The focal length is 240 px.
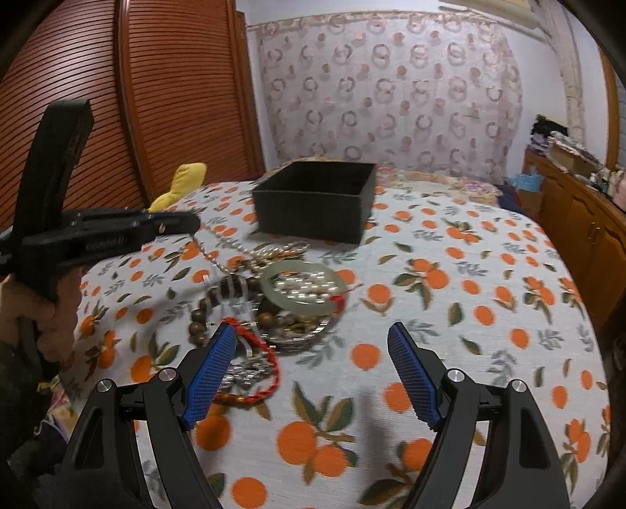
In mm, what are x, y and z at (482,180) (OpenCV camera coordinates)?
(1483, -728, 1605)

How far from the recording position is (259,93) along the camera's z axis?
5.977ft

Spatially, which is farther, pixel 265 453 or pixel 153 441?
pixel 265 453

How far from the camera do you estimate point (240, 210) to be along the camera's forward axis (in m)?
0.361

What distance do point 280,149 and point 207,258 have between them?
224.8 centimetres

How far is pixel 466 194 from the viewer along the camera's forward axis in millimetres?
1003

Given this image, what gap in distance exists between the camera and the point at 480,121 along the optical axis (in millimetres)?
1328

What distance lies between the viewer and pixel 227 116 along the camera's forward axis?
3.428ft

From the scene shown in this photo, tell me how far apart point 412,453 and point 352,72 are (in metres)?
2.234

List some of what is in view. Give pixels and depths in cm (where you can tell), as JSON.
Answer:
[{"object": "green jade bangle", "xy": [303, 288]}, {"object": "pearl necklace", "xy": [213, 257]}, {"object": "red cord bracelet", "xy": [260, 372]}, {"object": "open black box", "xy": [315, 200], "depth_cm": 23.9}]

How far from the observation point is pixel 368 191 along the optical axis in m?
0.260

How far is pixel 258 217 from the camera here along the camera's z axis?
0.918ft

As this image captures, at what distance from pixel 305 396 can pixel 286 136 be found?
7.761 ft

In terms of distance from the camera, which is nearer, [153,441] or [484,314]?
[153,441]

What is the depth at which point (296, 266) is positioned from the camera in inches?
8.19

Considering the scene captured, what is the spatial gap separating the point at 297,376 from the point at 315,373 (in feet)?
0.039

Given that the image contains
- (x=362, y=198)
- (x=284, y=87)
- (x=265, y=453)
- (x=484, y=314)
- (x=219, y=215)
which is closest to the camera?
(x=265, y=453)

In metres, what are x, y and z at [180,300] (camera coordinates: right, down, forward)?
(-0.129, 0.036, 0.213)
